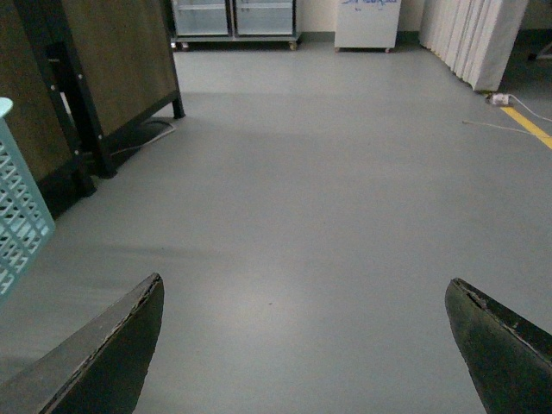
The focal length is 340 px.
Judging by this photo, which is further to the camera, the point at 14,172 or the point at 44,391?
the point at 14,172

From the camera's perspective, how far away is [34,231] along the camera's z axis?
1.697 ft

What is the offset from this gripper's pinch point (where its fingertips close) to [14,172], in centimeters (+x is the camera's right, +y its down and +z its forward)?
(-37.6, -7.8, 37.7)

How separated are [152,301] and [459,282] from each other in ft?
0.27

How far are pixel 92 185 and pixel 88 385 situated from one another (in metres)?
1.25

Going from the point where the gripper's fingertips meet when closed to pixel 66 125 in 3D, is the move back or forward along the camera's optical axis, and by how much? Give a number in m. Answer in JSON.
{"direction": "forward", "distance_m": 0.925}

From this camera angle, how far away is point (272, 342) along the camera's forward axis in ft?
2.23

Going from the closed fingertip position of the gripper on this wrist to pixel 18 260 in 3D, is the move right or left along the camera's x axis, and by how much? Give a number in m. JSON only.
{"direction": "left", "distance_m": 0.384}

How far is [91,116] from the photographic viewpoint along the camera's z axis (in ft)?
3.60

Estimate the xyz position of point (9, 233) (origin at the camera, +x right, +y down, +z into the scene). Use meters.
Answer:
(-0.374, 0.031, 0.477)

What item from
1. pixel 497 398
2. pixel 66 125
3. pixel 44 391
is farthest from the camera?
pixel 66 125

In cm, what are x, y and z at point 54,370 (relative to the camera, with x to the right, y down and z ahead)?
(-4.1, 3.0, 6.4)

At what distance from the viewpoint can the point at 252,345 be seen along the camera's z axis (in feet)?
2.21

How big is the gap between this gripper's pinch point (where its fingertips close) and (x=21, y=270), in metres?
0.56

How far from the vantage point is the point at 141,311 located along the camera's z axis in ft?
0.27

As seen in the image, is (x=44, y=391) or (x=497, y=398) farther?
(x=497, y=398)

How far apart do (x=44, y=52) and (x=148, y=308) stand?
1135 mm

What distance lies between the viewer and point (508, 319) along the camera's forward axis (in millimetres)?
79

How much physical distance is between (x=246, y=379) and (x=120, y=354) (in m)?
0.61

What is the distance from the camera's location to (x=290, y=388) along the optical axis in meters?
0.60

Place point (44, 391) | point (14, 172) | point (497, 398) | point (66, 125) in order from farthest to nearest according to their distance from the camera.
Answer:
point (66, 125) > point (14, 172) > point (497, 398) > point (44, 391)

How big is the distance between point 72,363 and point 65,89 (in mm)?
1221

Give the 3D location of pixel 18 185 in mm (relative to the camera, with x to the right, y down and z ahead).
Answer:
(-371, -38, 489)

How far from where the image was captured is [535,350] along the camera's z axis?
7.0cm

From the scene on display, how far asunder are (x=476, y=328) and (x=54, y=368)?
0.310ft

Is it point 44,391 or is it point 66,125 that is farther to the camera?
point 66,125

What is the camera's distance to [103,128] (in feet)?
3.77
